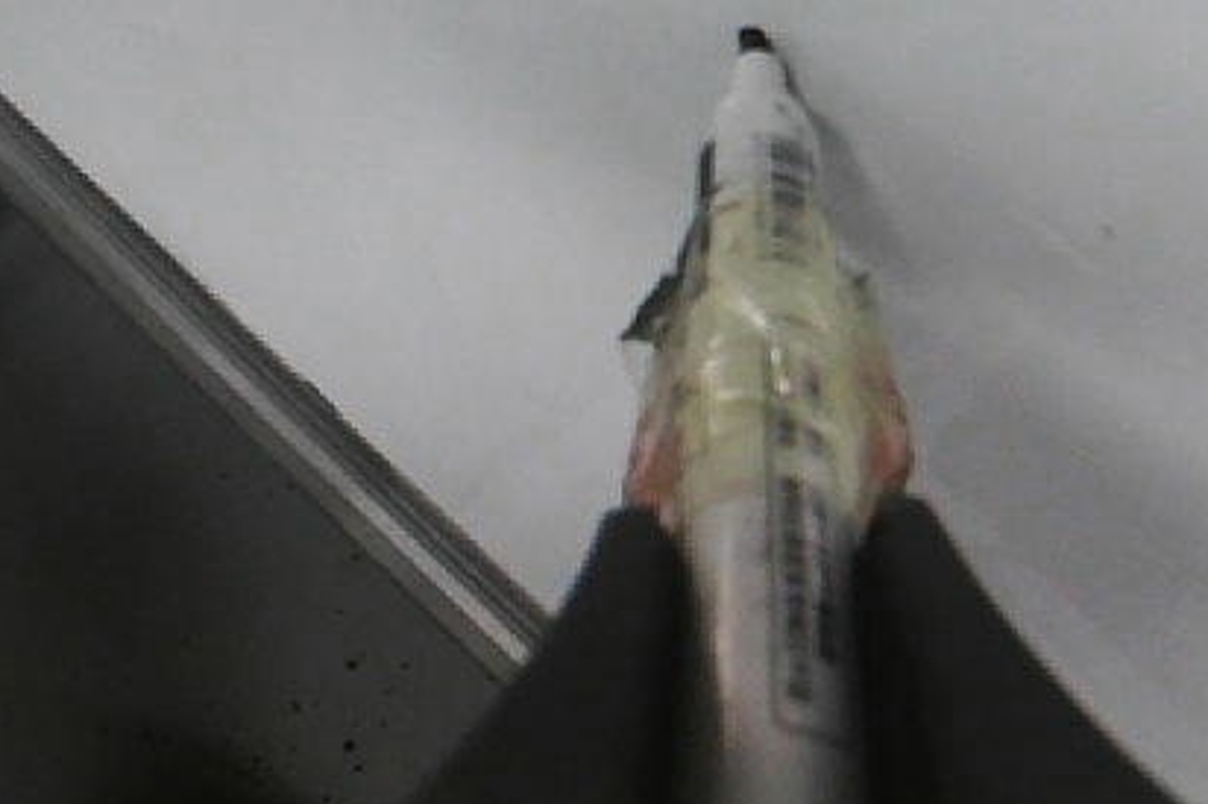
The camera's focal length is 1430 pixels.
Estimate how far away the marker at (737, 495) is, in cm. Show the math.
Physical size: about 2.2 cm
Opposite edges: (625, 495), (884, 495)
Apparent size = 884 - 625 = 259 px
Distance from the camera = focal length * physical size / apparent size = 1430 * 2.2 / 259 = 12.1 cm
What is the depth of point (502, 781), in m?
0.077
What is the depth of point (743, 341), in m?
0.127
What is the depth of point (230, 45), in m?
0.235
